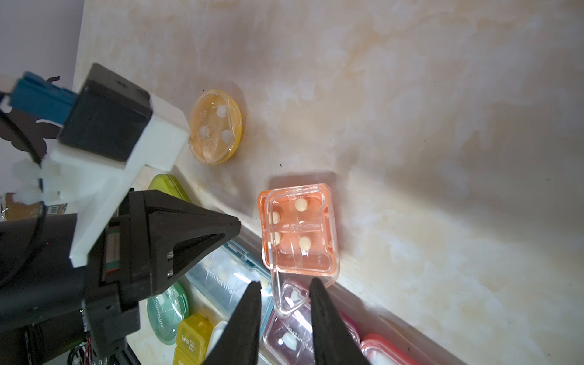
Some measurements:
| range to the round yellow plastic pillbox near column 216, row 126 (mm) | 223 |
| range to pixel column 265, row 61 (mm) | 211 |
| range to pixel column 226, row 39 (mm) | 236 |
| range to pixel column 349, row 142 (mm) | 172 |
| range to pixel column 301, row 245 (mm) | 182 |
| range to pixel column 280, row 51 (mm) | 203 |
